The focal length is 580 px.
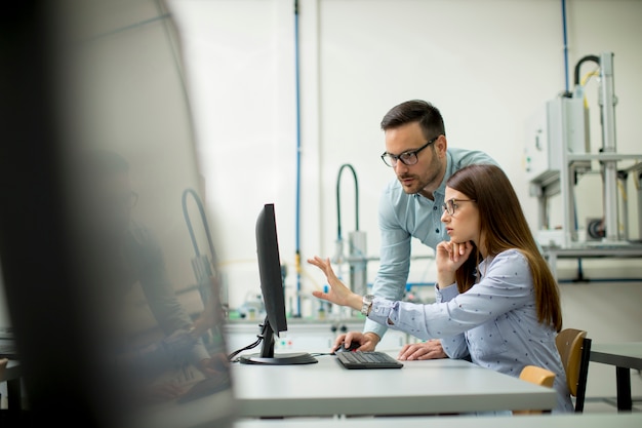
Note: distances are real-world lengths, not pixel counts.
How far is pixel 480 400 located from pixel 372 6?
3469mm

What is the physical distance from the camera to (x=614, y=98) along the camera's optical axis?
3.16m

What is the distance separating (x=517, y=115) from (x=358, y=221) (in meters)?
1.30

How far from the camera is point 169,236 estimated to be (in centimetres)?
22

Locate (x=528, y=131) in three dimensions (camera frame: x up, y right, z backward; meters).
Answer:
(0.52, 1.30, -3.67)

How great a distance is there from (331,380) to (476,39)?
3364 millimetres

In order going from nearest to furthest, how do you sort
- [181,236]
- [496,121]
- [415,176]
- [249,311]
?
[181,236] → [415,176] → [249,311] → [496,121]

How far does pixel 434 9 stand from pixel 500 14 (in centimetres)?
45

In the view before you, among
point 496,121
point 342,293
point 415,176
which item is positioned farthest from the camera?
point 496,121

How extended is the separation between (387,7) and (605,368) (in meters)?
2.74

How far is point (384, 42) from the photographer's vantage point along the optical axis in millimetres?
3965

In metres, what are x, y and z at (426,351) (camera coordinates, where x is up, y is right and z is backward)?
(-0.39, 0.30, -1.66)

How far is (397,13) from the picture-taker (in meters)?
3.98

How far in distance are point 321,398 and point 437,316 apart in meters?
0.64

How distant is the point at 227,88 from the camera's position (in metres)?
3.96

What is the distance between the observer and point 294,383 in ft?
3.69

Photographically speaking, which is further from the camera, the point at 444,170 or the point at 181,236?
the point at 444,170

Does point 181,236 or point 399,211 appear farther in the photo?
point 399,211

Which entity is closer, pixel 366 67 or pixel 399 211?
pixel 399 211

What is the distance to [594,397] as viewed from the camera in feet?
11.4

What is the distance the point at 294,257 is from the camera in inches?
148

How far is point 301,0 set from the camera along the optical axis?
13.0ft

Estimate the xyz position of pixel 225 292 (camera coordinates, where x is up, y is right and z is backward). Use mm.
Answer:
(-34, -42, -256)
